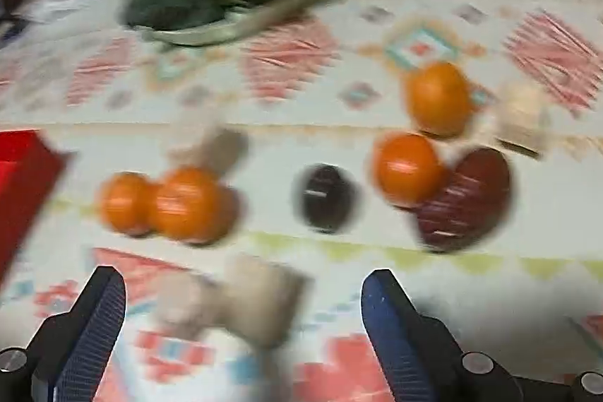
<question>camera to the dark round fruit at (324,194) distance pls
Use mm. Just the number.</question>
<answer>181</answer>
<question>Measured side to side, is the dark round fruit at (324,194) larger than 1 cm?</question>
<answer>Yes.</answer>
